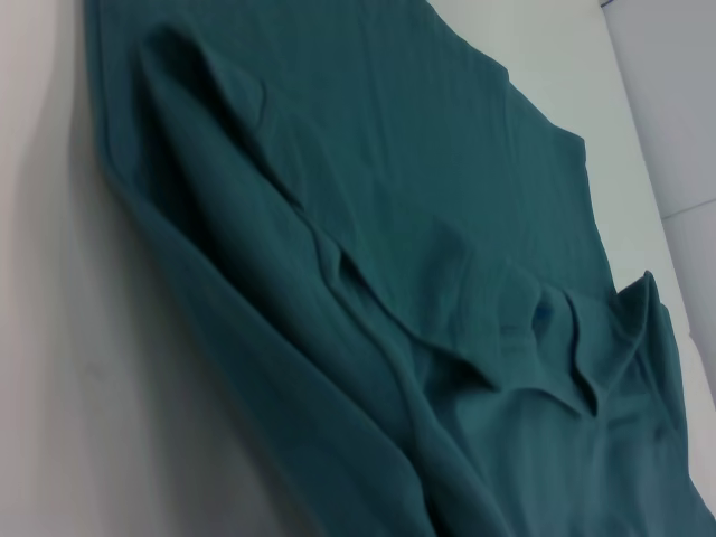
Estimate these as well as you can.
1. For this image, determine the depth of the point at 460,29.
about 517 mm
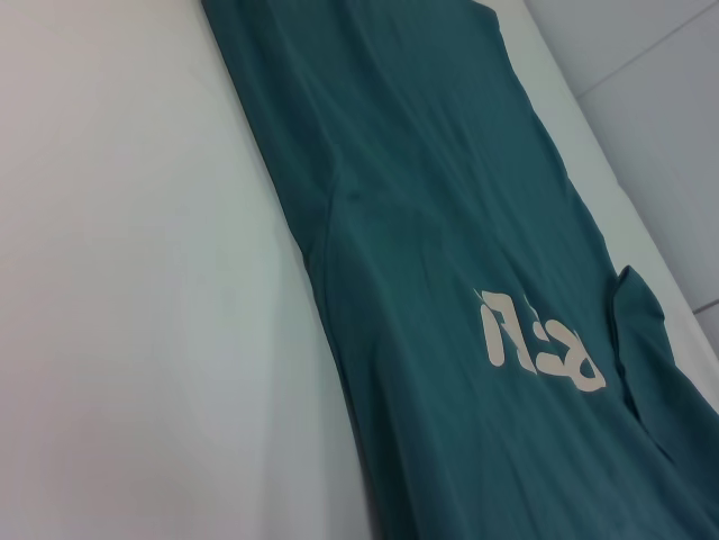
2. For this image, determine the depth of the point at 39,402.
about 160 mm
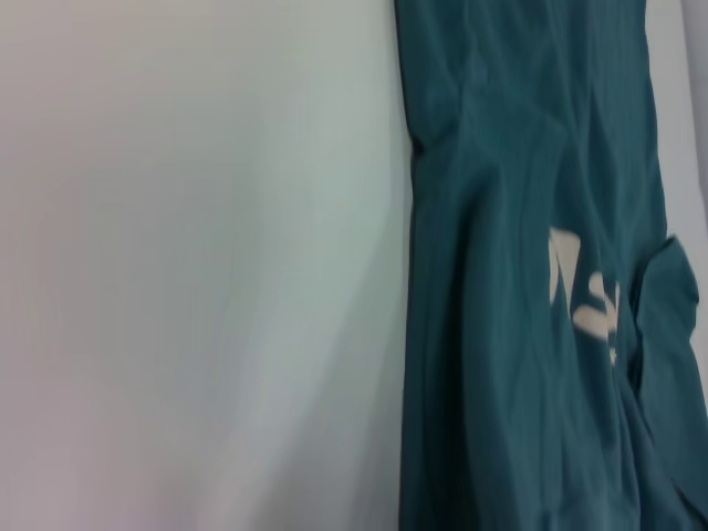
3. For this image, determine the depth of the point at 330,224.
about 200 mm
